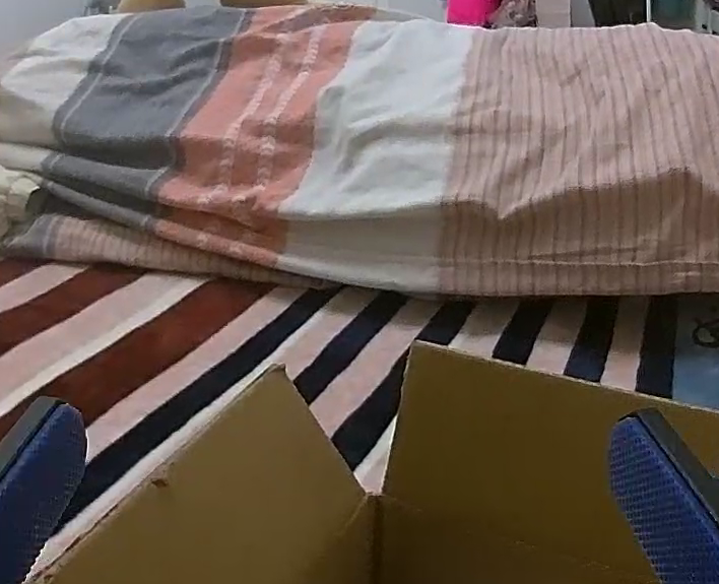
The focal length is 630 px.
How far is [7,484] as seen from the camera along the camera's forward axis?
82mm

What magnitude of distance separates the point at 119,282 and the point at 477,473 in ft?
1.74

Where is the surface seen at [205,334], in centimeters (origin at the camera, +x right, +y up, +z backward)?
(-14.2, -4.1, -56.9)

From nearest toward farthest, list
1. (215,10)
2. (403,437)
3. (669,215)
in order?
(403,437) < (669,215) < (215,10)

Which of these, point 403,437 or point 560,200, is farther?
point 560,200

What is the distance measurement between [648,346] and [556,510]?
0.36 metres

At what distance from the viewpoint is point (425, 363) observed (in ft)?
0.78

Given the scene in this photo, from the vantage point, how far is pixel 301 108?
0.65 m

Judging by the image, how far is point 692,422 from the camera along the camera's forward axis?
0.627ft

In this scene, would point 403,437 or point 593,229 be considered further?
point 593,229

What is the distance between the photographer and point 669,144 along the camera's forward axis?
1.541 ft

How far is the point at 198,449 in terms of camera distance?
197 millimetres

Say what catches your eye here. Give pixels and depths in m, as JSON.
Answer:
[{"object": "open cardboard box", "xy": [241, 554], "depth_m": 0.199}]

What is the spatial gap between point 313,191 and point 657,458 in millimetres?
542

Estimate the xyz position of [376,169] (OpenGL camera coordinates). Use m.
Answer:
(0.016, 0.117, -0.591)

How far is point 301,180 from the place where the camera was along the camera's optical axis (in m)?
0.63

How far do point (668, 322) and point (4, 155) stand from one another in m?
0.83

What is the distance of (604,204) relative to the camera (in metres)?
0.49
